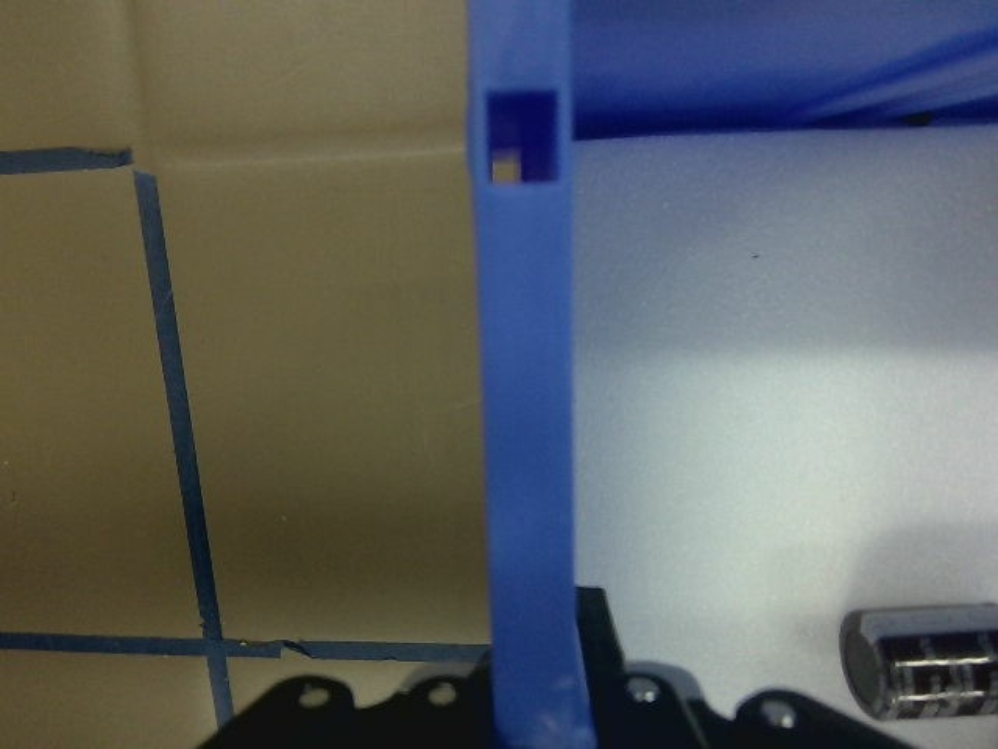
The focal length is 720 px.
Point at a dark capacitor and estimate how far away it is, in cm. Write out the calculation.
Position in the image: (920, 665)
Opposite edges: (917, 605), (921, 718)
Apparent span = √((921 - 917)² + (718 - 605)²) = 113 px
Physical span ≈ 4.4 cm
Depth = focal length · physical span / apparent span = 720 · 4.4 / 113 = 28.0 cm
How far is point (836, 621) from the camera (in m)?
0.32
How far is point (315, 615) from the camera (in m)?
0.35
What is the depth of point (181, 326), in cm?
32.8
